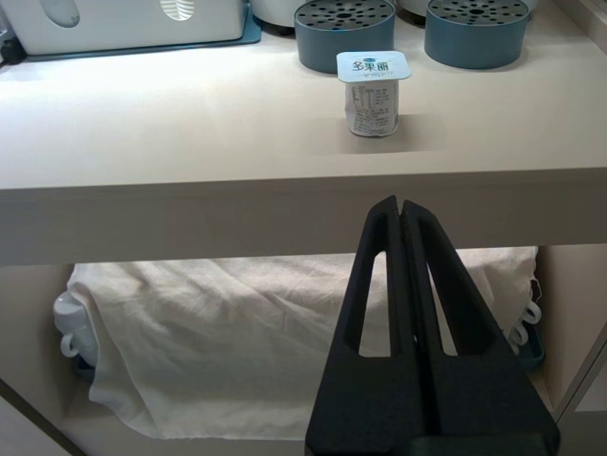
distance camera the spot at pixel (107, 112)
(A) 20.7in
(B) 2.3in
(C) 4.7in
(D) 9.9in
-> A
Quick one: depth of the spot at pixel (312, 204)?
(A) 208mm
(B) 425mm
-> B
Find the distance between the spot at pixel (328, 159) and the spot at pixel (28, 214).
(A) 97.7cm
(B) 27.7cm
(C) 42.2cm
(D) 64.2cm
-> B
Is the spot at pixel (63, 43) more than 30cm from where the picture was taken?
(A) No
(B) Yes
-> B
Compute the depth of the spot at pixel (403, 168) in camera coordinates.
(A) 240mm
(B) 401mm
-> B
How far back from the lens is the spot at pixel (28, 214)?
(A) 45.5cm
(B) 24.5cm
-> A
